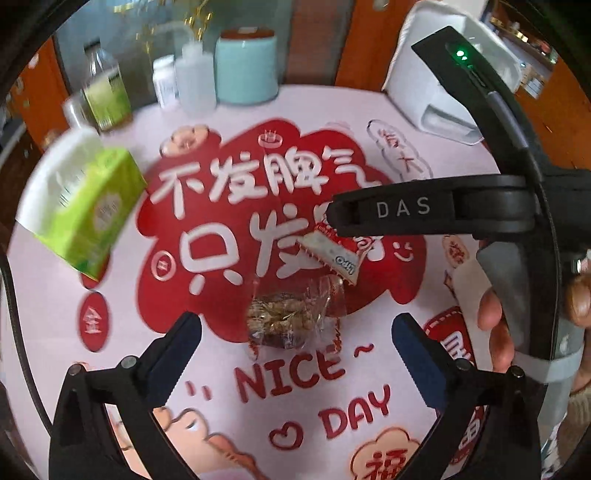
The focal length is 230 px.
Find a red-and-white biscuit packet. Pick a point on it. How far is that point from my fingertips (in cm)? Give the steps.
Where the fingertips would meet: at (293, 309), depth ≈ 13.1 cm
Red-and-white biscuit packet: at (343, 255), depth ≈ 20.1 cm
Ahead = object depth − fingertip depth = 20.1 − 13.1 = 7.0 cm
Right of the fingertips ≈ 4.5 cm
Down from the fingertips ≈ -3.0 cm
Straight-line distance = √(ahead² + right² + down²) = √(7.0² + 4.5² + (-3.0)²) = 8.8 cm
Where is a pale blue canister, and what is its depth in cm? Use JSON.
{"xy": [241, 74], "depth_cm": 26.3}
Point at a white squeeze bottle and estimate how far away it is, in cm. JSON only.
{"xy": [195, 82], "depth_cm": 25.3}
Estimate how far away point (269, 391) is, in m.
0.16
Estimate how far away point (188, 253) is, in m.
0.20
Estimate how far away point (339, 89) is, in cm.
39.7
